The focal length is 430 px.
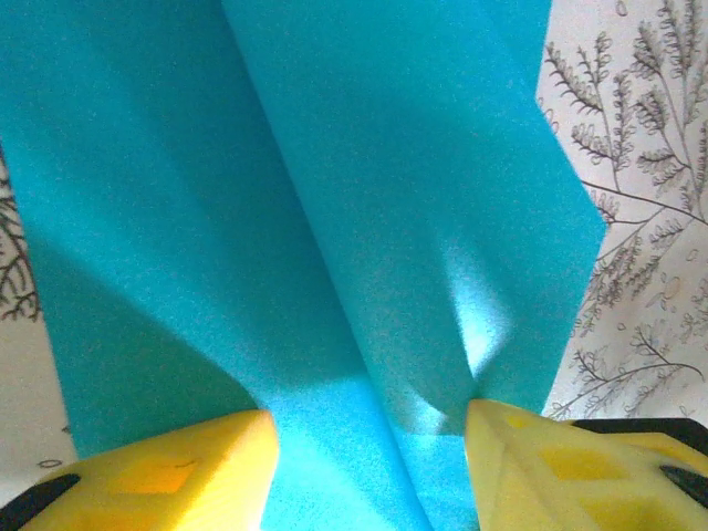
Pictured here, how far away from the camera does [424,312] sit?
0.311 feet

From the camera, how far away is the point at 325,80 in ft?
0.24

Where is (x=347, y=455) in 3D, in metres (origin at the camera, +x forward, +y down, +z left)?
(0.104, 0.046, 0.002)

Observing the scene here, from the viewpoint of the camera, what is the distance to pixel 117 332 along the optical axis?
0.236ft

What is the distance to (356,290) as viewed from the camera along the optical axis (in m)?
0.09

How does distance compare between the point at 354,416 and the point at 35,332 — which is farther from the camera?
the point at 354,416

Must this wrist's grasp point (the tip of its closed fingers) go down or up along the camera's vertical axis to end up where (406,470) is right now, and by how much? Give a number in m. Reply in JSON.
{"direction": "down", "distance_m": 0.020}

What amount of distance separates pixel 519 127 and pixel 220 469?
0.285 feet

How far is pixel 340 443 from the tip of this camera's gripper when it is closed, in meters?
0.01

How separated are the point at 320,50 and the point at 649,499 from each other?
0.08 meters

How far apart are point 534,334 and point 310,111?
7.6 centimetres

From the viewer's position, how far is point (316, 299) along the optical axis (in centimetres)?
8.7

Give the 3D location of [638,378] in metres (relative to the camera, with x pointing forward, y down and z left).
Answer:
(0.168, 0.044, -0.111)

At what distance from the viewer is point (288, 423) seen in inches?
3.65

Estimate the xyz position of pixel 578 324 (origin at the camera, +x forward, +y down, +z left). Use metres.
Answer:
(0.135, 0.018, -0.069)

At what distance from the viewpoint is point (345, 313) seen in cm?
9.1

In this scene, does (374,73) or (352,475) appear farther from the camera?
(352,475)

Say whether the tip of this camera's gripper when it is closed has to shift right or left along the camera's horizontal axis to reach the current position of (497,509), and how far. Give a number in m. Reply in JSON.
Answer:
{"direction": "right", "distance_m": 0.022}

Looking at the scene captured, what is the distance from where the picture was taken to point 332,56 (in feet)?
0.24

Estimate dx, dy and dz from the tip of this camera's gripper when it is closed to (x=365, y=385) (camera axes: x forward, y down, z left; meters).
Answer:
(0.005, -0.007, 0.000)

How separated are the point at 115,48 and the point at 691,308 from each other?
0.20 meters

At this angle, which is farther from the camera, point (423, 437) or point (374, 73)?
point (423, 437)

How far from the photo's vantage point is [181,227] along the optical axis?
2.82 inches

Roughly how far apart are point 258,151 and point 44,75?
3.0 centimetres

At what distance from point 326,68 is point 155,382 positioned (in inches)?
2.49
